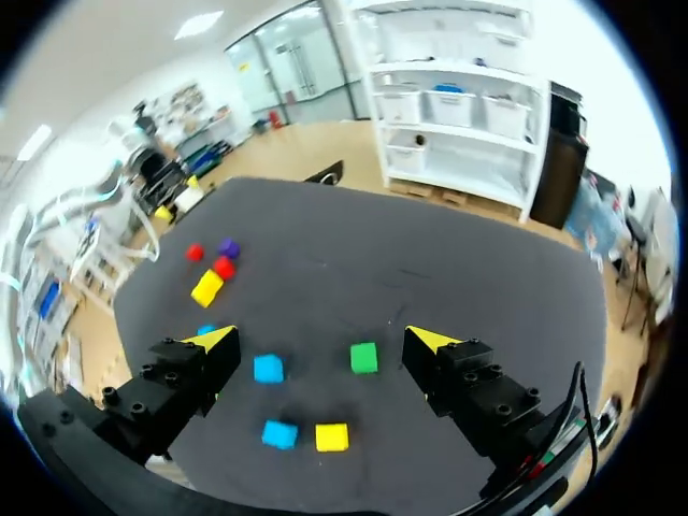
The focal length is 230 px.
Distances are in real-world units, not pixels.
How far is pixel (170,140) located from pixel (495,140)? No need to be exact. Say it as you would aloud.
Four hundred seventy-nine centimetres
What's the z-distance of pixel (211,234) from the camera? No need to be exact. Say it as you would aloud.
Fifty-seven centimetres
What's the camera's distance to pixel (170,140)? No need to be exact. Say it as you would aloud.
Three hundred seventeen centimetres
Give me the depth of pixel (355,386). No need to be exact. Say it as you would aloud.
Twenty-five centimetres
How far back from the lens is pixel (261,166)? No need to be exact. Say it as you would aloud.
Two hundred eighty-six centimetres
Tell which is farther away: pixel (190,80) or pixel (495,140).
Pixel (190,80)
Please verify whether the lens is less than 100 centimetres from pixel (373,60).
No
